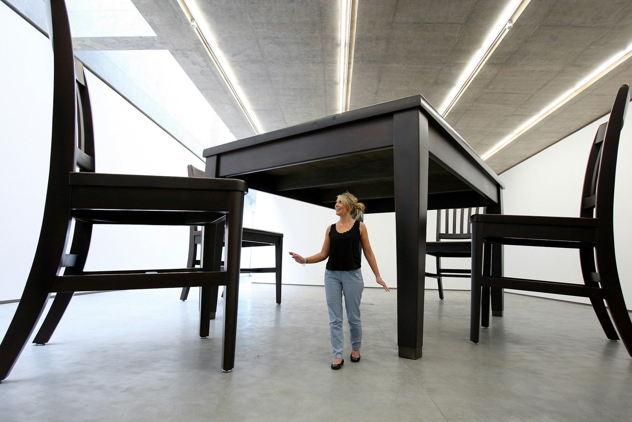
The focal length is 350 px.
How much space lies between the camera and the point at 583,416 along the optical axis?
0.64m

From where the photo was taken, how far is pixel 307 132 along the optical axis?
1180mm

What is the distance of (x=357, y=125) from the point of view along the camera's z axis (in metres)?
1.11

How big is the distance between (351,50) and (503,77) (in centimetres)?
192

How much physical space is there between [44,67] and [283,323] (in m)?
2.70

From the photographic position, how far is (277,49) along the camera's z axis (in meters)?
4.15

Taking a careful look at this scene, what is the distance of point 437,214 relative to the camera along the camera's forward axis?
2.79 m

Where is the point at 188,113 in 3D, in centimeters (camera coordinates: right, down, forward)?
(-218, -167, 604)

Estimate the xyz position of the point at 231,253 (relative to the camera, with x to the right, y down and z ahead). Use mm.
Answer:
(-206, 104, 863)

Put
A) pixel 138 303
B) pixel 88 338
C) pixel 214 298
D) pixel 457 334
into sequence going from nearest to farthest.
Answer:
1. pixel 88 338
2. pixel 457 334
3. pixel 214 298
4. pixel 138 303

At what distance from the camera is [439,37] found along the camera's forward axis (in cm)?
380

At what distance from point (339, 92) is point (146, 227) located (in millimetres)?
3180

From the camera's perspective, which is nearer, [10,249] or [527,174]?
[10,249]

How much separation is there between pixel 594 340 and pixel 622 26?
3455mm

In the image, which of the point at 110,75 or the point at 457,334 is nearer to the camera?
the point at 457,334

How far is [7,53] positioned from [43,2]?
80 centimetres

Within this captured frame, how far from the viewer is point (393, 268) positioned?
5.34 m

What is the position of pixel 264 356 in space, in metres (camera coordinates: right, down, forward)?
(-0.14, 0.40, 0.98)

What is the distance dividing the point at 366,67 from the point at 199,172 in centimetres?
282

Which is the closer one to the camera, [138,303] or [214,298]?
[214,298]

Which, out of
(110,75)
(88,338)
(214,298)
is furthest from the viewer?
(110,75)

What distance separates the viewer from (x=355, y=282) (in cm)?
105

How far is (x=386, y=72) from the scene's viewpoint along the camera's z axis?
4488 millimetres
